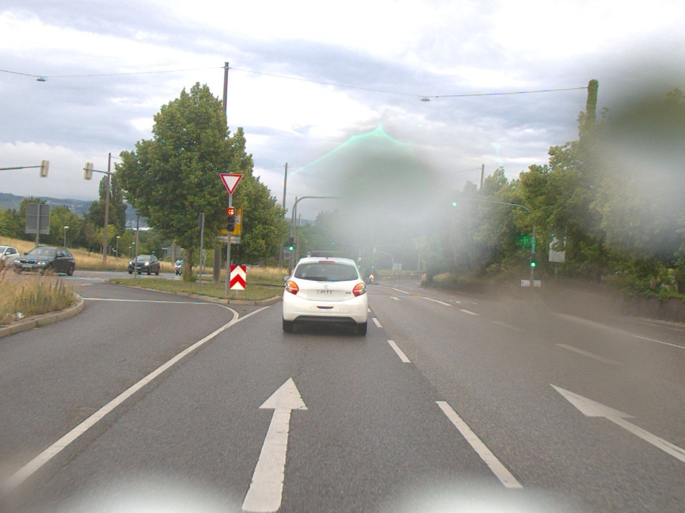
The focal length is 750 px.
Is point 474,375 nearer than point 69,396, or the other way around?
point 69,396

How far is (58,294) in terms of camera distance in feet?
54.0

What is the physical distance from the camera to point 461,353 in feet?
40.3

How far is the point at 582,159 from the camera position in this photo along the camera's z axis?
37028 millimetres

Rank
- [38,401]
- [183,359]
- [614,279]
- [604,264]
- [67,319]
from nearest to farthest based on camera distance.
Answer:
1. [38,401]
2. [183,359]
3. [67,319]
4. [614,279]
5. [604,264]

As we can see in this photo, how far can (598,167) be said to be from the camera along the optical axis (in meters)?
38.4

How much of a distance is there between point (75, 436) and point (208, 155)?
32.1 meters

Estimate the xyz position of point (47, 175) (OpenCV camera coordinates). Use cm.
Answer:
(-1852, -487, 4671)

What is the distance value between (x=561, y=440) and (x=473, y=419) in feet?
3.03

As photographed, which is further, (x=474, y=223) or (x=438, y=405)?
(x=474, y=223)

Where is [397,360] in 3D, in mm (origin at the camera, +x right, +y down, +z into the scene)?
(821, 1477, 11323)

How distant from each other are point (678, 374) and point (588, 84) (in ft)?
110

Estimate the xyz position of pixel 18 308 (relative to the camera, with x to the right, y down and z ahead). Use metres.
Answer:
(-6.35, 0.97, 14.59)

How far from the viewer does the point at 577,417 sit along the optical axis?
754cm

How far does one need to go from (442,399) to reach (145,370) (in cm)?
380

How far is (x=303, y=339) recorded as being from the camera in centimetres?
1383

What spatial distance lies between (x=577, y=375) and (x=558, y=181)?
28591mm

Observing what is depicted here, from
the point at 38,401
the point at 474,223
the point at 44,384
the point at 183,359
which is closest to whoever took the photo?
the point at 38,401

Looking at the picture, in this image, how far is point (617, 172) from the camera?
37.7 meters

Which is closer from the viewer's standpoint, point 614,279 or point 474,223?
point 614,279

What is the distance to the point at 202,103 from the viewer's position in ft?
123

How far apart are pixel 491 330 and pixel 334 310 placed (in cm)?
502

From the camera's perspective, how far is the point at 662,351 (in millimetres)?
14715
